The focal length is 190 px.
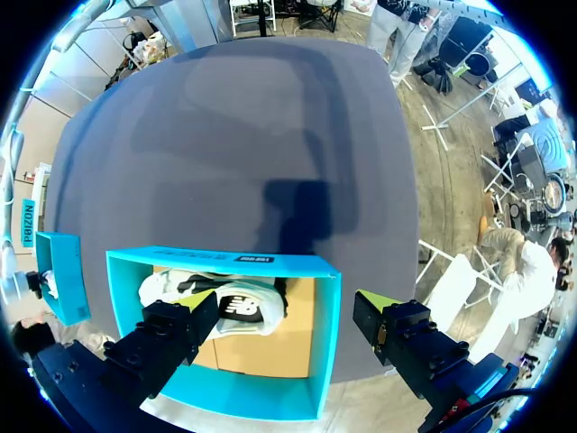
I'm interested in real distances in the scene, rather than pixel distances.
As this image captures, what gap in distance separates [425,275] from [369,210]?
1.237 metres

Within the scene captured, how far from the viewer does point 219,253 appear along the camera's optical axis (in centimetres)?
33.0

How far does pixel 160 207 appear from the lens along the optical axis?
0.356 m

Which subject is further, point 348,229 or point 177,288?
point 348,229

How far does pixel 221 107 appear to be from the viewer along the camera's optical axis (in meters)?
0.370

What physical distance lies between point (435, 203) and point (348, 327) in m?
1.352

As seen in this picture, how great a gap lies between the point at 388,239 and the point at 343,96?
347 millimetres

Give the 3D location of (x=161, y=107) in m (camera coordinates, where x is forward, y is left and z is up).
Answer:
(0.373, 0.347, 0.312)

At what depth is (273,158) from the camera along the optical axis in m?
0.363

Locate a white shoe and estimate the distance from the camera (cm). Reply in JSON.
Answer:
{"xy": [252, 308], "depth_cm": 29.1}

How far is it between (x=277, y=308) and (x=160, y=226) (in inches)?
12.05

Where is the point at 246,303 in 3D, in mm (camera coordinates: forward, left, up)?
(295, 68, -139)

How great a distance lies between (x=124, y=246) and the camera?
35.0 centimetres

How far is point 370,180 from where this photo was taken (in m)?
0.361

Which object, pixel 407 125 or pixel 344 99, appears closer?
pixel 344 99

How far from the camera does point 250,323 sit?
0.270 m

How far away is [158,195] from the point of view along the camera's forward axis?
35.8 cm

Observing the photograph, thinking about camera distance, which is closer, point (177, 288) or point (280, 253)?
point (177, 288)
